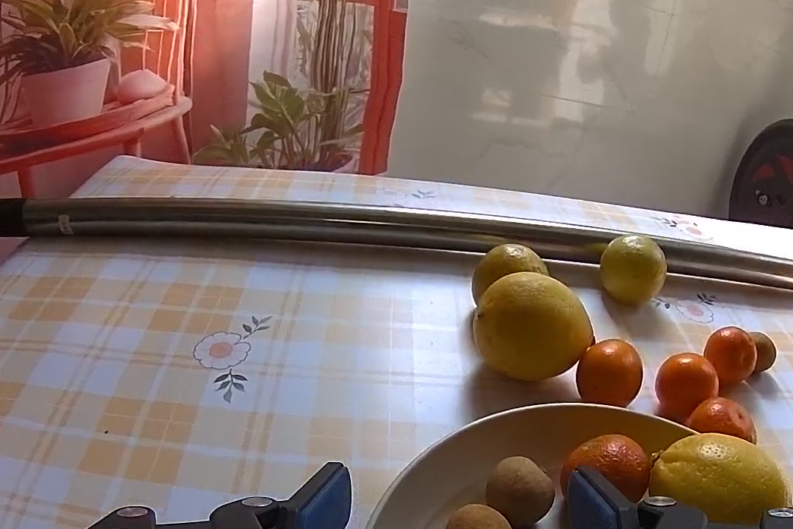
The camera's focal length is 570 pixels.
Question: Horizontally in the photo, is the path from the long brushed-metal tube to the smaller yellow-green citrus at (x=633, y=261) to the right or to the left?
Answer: right

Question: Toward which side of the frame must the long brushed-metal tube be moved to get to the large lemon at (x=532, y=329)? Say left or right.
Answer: right

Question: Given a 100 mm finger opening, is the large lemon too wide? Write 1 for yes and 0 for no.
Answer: 0

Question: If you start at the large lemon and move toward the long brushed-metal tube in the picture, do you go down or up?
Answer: up

